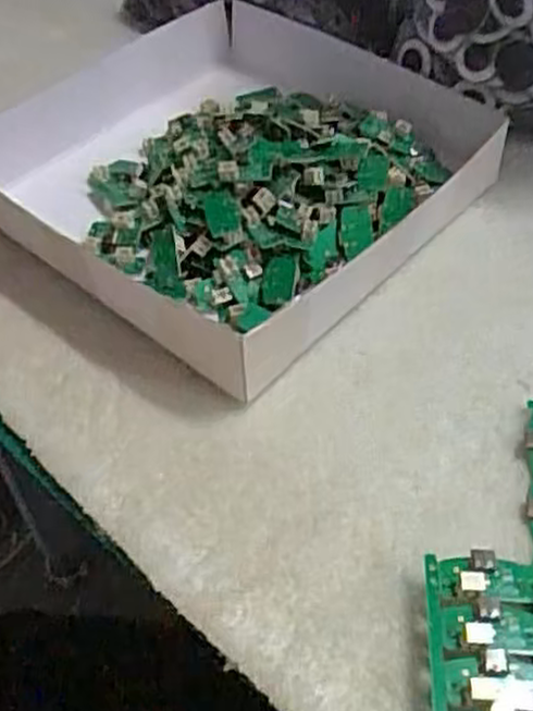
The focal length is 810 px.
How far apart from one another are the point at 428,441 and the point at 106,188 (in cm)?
21.9

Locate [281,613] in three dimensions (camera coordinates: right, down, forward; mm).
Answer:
(5, 90, 289)

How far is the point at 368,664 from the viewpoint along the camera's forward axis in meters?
0.276

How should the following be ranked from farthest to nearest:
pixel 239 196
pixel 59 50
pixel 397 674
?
pixel 59 50 → pixel 239 196 → pixel 397 674

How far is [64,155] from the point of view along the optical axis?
0.450m

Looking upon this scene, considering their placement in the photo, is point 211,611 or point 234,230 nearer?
point 211,611

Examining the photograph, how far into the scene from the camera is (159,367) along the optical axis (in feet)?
1.170

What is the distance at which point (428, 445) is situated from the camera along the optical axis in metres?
0.328

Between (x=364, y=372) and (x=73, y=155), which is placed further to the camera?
(x=73, y=155)

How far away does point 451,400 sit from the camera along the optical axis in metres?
0.343

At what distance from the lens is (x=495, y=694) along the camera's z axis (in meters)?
0.252

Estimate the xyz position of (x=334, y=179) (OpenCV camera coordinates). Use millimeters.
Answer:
(33, -86, 388)

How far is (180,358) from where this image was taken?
0.353 metres

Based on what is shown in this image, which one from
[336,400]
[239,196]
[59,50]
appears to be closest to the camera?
[336,400]

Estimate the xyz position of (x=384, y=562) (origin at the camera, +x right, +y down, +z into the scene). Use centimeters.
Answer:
(4.3, 7.5, 29.8)

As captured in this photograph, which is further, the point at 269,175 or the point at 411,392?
the point at 269,175

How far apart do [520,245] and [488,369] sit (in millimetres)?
84

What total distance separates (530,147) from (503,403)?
0.613 ft

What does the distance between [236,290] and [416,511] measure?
0.426ft

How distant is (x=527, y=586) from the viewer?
0.277 m

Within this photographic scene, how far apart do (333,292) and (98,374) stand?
0.359 ft

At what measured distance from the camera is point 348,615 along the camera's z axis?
28.6 centimetres

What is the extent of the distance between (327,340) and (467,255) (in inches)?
3.70
